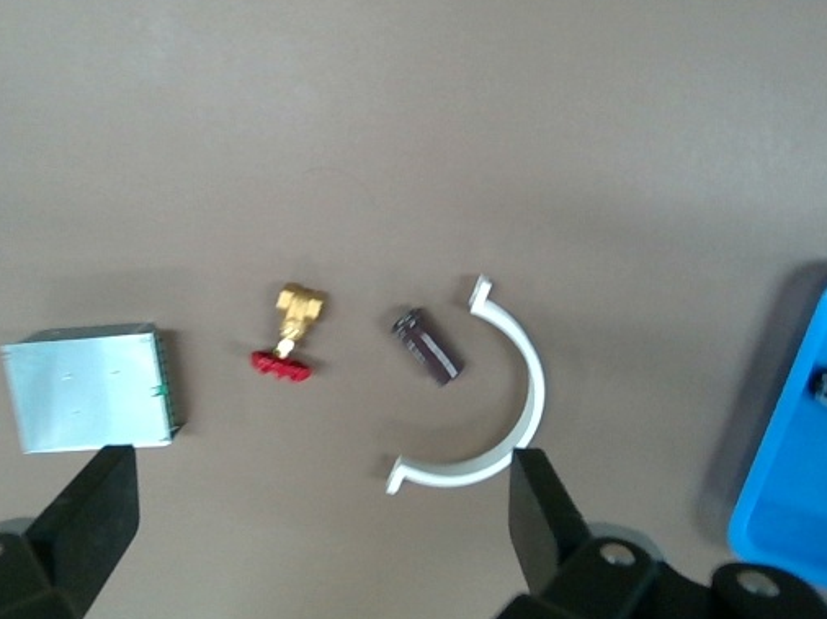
fingertips to the dark capacitor at <414, 327> along approach axis - 346 millimeters
the dark capacitor at <414, 327> horizontal offset from tool tip - right 51 millimeters
